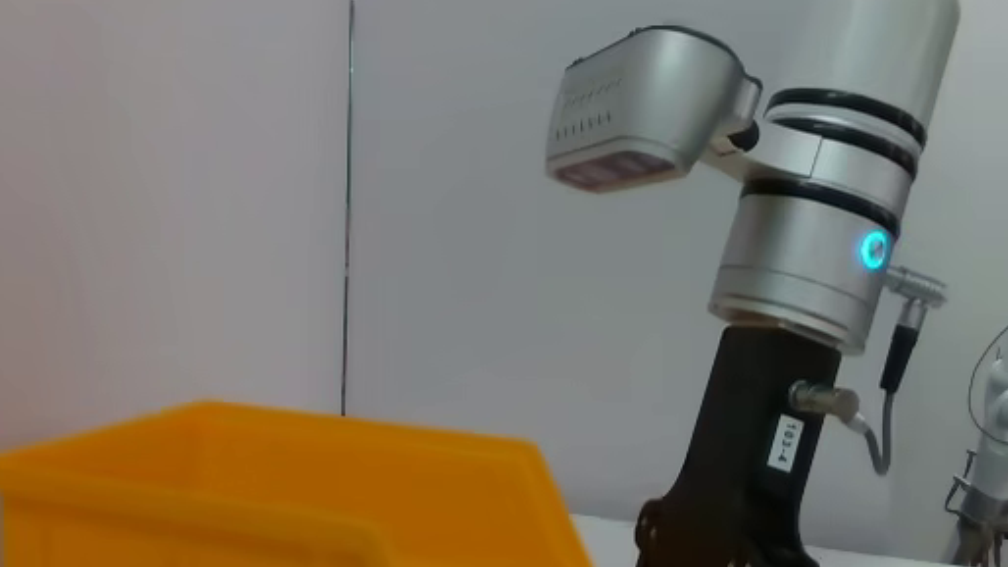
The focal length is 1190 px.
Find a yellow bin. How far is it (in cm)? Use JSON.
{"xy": [285, 562], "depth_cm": 42.4}
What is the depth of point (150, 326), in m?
0.675
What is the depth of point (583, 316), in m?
0.866
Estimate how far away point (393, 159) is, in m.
0.900
